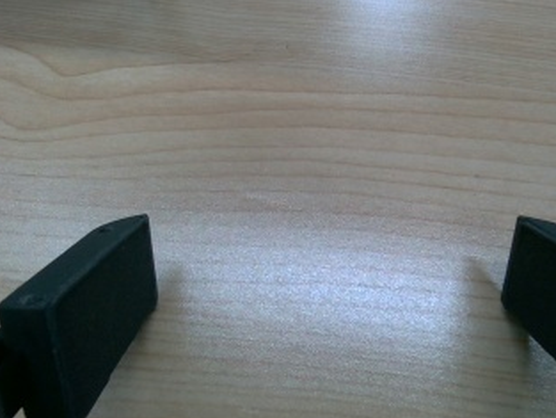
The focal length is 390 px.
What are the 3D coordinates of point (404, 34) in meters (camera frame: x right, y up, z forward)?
(0.047, 0.065, 0.143)

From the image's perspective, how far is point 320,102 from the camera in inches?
5.06

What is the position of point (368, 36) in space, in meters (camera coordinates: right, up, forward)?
(0.034, 0.065, 0.143)

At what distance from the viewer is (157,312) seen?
98 millimetres

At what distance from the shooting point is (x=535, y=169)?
11.3 centimetres

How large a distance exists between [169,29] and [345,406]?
0.461 ft

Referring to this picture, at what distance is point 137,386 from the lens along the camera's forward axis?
3.57 inches

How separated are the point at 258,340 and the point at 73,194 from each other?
0.228 feet

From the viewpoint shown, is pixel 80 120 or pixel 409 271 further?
pixel 80 120

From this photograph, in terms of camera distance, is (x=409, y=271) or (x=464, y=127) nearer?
(x=409, y=271)

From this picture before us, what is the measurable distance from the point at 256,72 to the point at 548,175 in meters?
0.10

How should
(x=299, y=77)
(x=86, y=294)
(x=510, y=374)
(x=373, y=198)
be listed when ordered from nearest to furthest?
(x=86, y=294) < (x=510, y=374) < (x=373, y=198) < (x=299, y=77)

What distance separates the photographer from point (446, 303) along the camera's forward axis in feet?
0.32

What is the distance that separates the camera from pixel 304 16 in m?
0.15

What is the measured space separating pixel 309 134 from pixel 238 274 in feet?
0.17

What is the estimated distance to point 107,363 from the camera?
70mm

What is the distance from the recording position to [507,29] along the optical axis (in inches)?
5.60

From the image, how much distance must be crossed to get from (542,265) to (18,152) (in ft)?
0.48

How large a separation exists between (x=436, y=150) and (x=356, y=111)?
29 mm

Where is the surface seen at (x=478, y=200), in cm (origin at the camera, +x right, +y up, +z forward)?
(5.8, 0.3, 10.9)

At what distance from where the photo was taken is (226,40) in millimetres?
144

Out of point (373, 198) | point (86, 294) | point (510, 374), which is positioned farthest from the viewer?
point (373, 198)

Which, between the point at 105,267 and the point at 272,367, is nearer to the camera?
the point at 105,267
